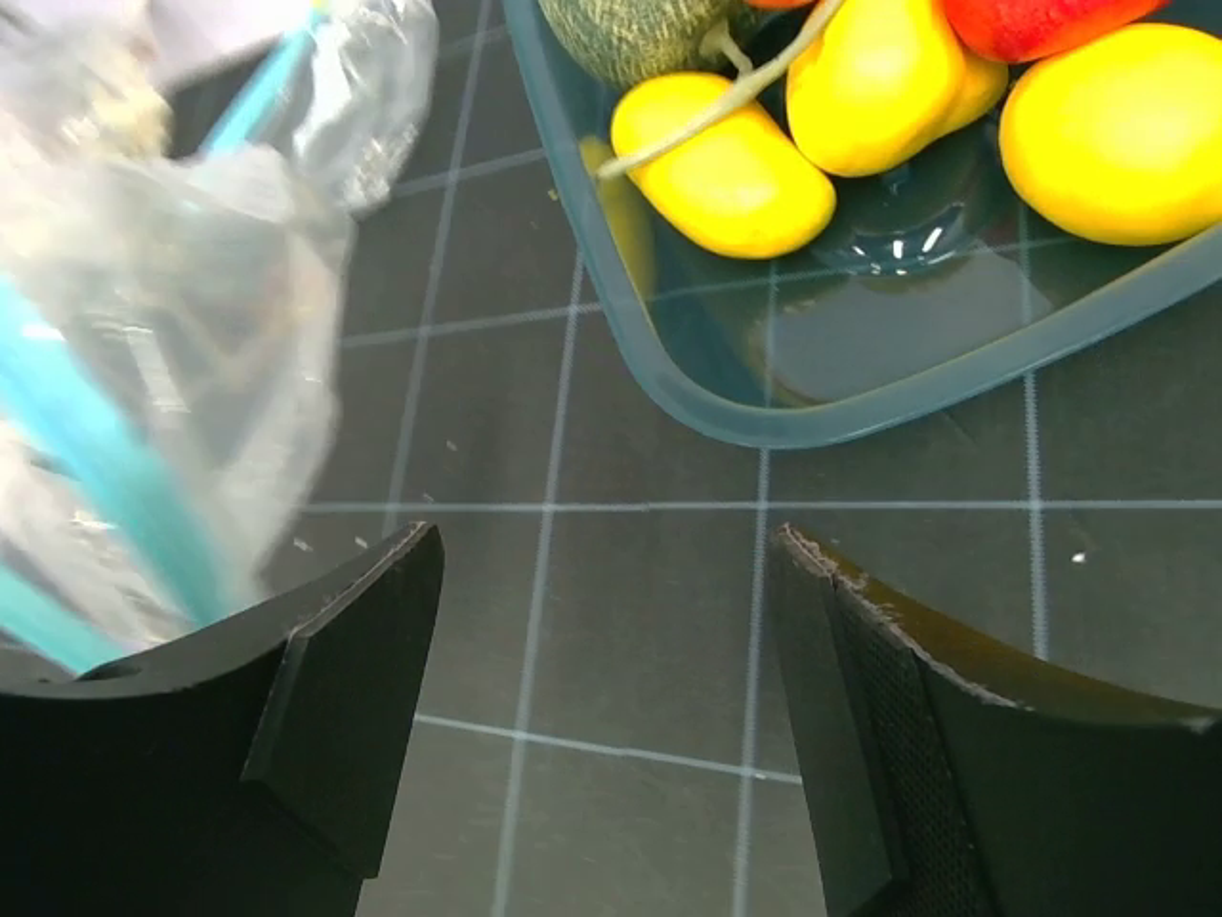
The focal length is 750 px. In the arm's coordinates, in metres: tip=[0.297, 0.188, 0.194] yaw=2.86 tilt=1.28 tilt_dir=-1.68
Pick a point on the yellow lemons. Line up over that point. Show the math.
Yellow lemons: at (726, 182)
Going straight down, the gripper lands at: (824, 642)
Offset right in the picture ≈ -0.010 m
Offset up in the picture ≈ 0.186 m
Picture right, in the arm's axes = (cos(yaw), sin(yaw)) = (cos(2.86), sin(2.86)) = (-0.961, 0.278)
Picture up, in the arm's axes = (-sin(yaw), cos(yaw)) = (-0.278, -0.961)
Move = offset right × picture right + offset up × picture up = -0.010 × (-0.961, 0.278) + 0.186 × (-0.278, -0.961) = (-0.042, -0.182) m
New position = tip + move = (0.297, 0.188) + (-0.042, -0.182) = (0.255, 0.006) m
Length of the move = √((-0.042)² + (-0.182)²) = 0.187 m
Already lined up (within 0.02 m)? 0.187 ≥ 0.02, so no
